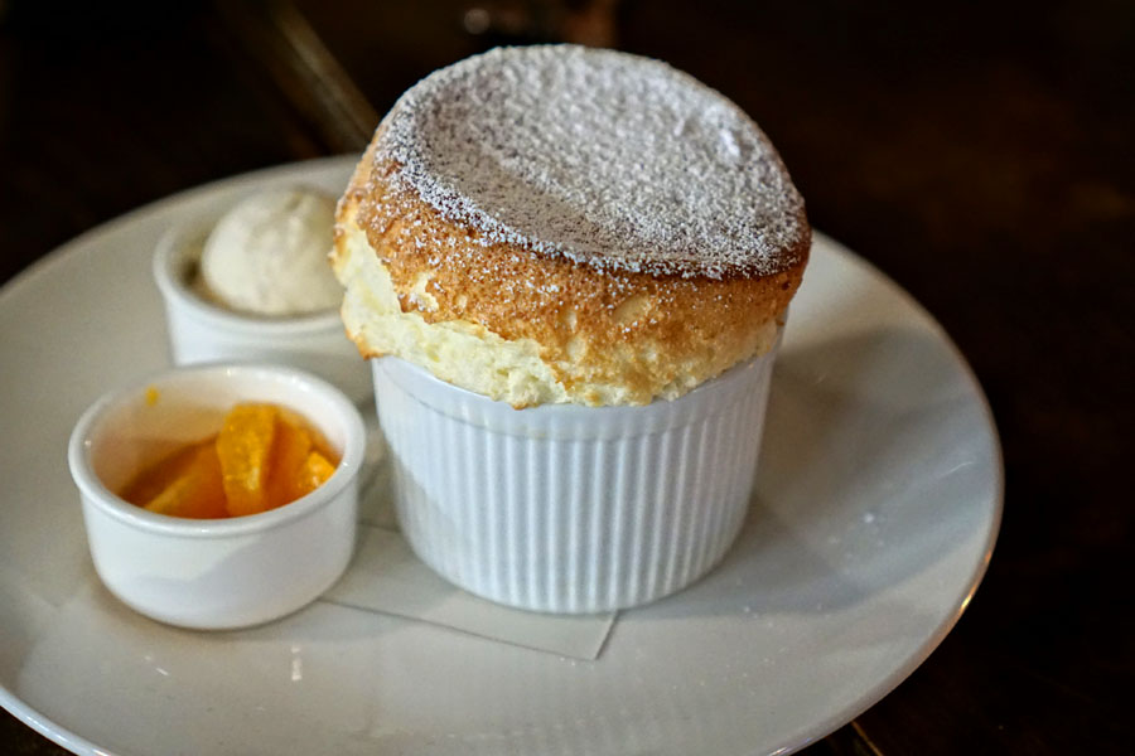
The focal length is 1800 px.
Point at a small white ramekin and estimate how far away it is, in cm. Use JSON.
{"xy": [573, 485], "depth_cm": 39.5}
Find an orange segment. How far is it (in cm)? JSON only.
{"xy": [246, 456], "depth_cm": 41.1}
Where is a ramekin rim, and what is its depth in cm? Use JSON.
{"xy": [578, 408], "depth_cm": 38.2}
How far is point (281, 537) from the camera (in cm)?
39.4
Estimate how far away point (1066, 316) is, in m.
0.509
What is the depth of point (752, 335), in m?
0.390
